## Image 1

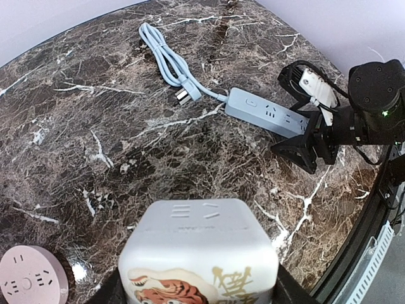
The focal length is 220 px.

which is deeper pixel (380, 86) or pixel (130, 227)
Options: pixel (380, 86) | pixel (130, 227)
pixel (130, 227)
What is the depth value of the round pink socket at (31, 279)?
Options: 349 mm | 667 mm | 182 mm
182 mm
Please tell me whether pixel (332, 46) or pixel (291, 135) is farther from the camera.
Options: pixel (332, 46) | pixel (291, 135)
pixel (332, 46)
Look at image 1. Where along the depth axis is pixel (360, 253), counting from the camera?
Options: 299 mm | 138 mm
299 mm
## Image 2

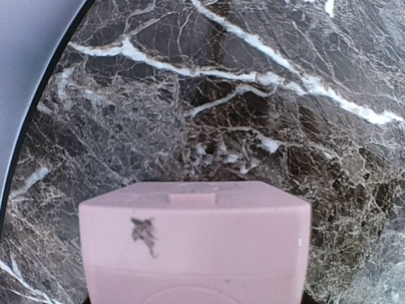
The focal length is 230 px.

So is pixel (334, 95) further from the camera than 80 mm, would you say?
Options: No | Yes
Yes
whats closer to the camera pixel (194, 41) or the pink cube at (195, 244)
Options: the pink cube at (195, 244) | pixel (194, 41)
the pink cube at (195, 244)
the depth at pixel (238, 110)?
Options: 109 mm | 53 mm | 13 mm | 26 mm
109 mm
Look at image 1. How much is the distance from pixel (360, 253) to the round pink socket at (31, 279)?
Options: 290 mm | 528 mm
528 mm
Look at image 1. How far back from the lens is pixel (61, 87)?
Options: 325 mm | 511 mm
325 mm
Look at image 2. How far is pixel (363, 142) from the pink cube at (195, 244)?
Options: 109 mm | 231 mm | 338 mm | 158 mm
109 mm
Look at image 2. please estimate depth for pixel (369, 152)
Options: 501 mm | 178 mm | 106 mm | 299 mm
106 mm
